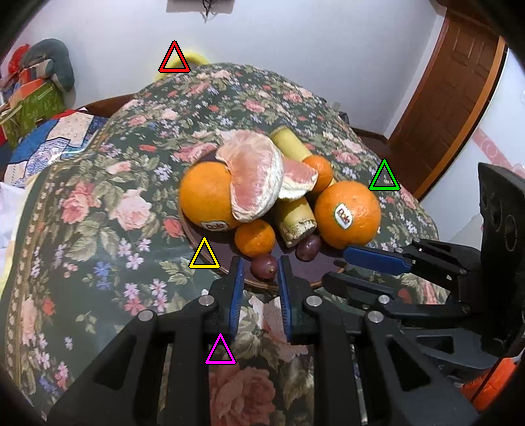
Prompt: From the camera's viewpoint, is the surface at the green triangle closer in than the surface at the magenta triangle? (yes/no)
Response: No.

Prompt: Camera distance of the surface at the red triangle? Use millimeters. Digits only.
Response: 908

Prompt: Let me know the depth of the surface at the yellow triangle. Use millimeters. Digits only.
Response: 148

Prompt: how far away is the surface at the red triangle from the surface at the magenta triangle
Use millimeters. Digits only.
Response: 1458

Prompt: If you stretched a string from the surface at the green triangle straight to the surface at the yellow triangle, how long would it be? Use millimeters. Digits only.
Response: 350

